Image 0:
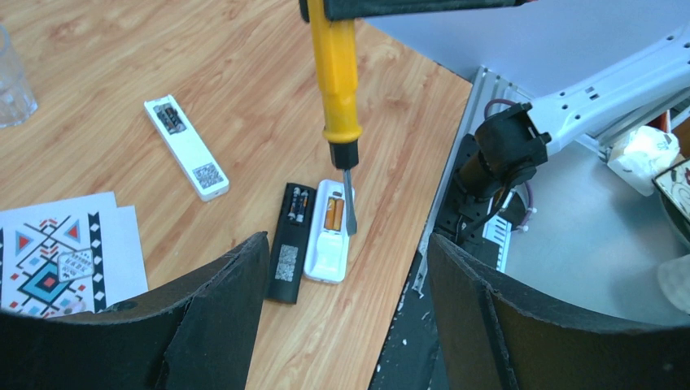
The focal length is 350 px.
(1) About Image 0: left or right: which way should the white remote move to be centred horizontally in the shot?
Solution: right
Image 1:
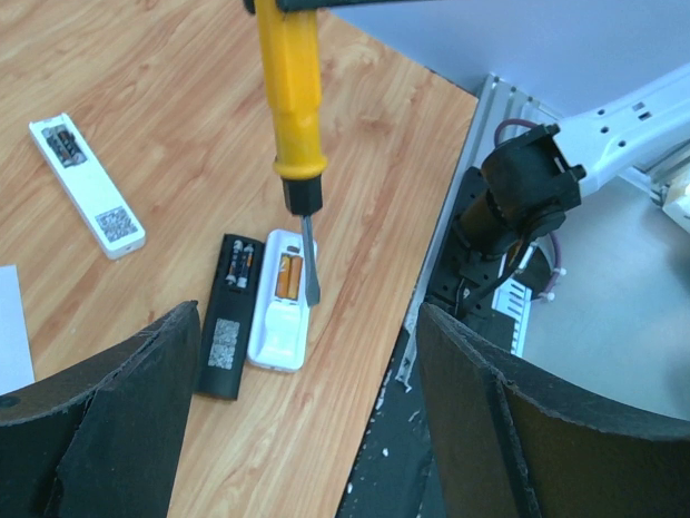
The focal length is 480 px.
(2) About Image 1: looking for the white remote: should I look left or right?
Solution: left
